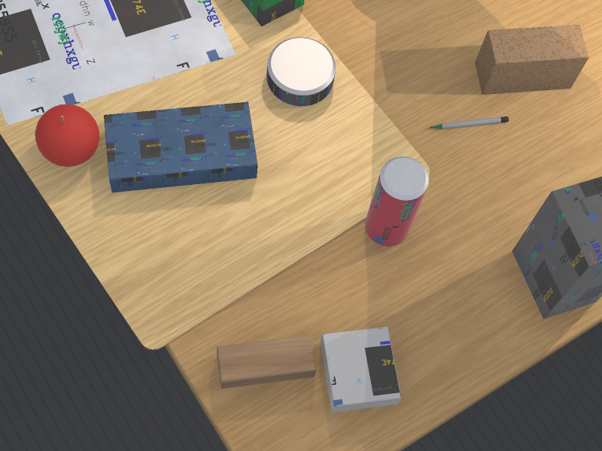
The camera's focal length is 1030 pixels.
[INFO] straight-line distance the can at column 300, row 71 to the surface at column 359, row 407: 0.42 metres
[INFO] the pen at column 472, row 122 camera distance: 1.29 metres
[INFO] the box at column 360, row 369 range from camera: 1.12 metres
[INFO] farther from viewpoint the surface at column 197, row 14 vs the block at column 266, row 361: The surface at column 197, row 14
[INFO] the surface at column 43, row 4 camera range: 1.32 metres
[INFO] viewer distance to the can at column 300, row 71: 1.26 metres
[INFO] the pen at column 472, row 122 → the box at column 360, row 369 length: 0.36 metres
